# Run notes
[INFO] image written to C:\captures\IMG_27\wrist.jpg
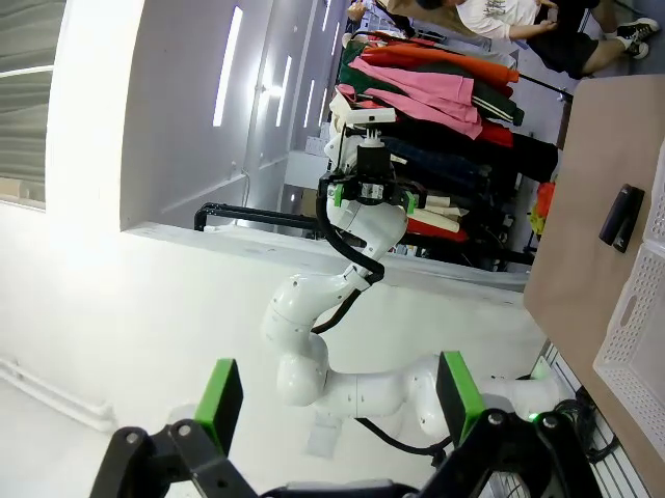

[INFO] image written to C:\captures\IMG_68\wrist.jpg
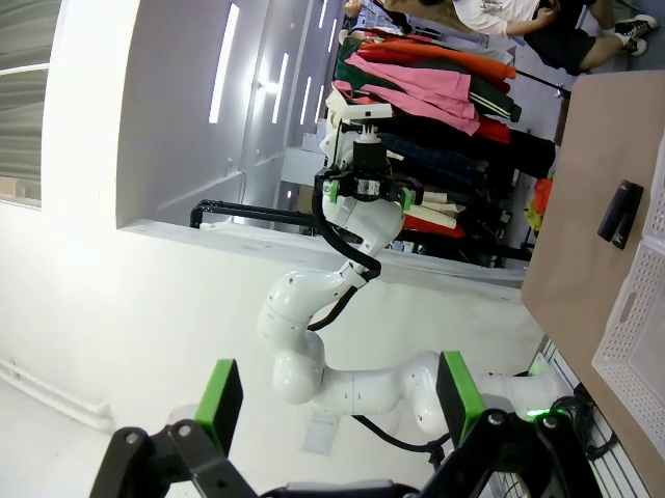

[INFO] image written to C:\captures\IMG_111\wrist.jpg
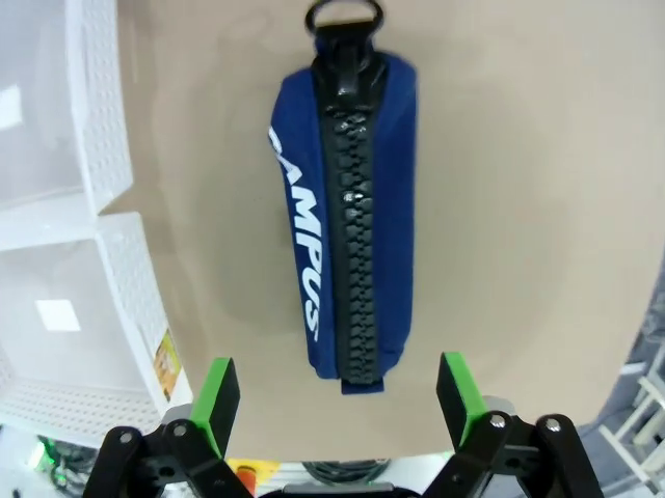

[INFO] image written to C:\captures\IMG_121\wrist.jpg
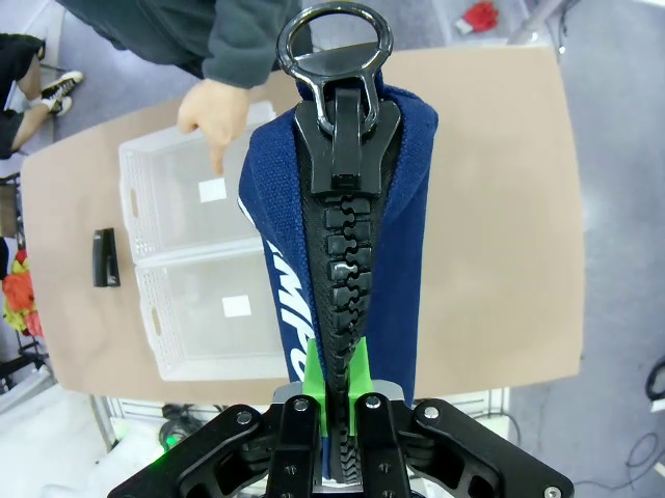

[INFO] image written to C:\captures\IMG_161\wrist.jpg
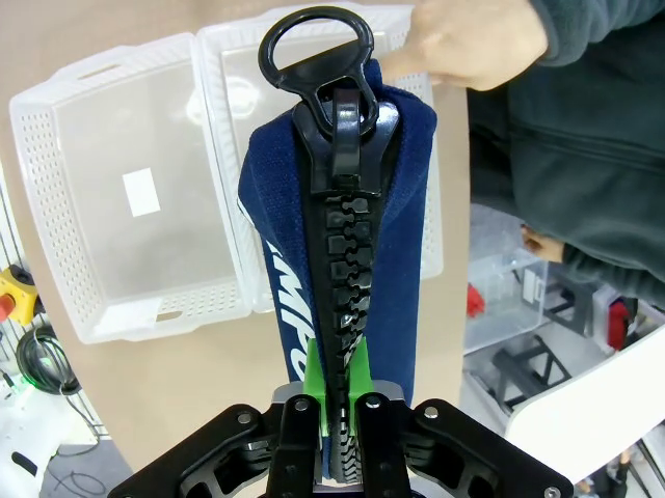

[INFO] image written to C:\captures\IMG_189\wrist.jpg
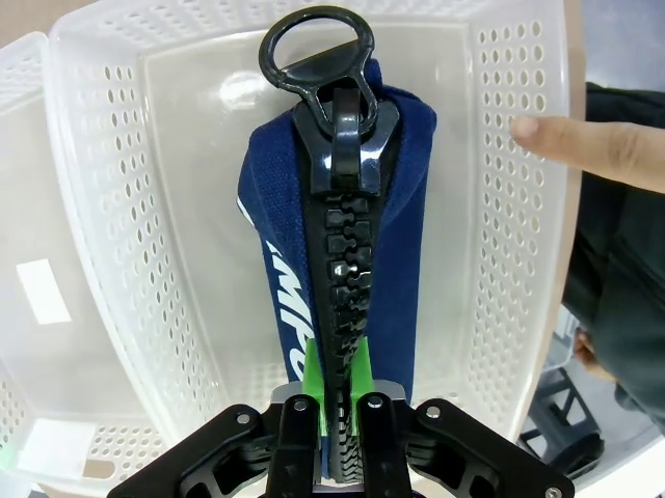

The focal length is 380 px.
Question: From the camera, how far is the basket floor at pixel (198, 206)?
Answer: 0.20 metres.

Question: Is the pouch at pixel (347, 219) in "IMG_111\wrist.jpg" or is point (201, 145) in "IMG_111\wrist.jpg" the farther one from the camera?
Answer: Point (201, 145) in "IMG_111\wrist.jpg".

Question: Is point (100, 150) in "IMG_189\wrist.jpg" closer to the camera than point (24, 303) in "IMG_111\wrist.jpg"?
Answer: Yep.

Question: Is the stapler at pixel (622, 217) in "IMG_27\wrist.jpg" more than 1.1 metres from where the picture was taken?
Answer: Nope.

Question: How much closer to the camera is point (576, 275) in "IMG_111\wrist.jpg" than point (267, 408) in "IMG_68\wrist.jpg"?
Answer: 1.86 metres.

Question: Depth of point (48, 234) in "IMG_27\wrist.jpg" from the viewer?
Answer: 1.99 metres.

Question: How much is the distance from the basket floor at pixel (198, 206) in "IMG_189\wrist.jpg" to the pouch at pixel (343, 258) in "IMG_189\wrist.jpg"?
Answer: 0.13 metres.

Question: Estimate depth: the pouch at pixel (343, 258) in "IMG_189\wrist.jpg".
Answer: 0.11 metres.

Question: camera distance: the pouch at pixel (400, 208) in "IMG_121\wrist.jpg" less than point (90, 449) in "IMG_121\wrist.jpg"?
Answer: Yep.

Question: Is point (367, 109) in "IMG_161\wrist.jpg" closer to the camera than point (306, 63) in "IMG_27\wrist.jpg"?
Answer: Yep.

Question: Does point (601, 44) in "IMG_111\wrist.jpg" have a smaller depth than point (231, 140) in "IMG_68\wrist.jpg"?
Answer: Yep.

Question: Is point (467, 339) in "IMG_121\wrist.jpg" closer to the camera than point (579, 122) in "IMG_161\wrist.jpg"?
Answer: Nope.

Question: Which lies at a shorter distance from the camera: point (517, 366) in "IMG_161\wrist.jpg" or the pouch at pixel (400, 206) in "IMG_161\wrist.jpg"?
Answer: The pouch at pixel (400, 206) in "IMG_161\wrist.jpg".

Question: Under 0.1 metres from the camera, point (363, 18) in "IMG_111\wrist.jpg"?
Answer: Nope.

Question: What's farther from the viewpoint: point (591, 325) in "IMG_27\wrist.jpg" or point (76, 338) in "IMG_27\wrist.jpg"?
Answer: Point (76, 338) in "IMG_27\wrist.jpg".

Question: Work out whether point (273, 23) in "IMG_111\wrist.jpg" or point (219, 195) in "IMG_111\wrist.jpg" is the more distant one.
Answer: Point (219, 195) in "IMG_111\wrist.jpg".

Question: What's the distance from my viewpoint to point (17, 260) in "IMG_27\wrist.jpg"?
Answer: 2.08 metres.

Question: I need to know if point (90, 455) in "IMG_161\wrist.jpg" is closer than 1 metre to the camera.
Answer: Nope.

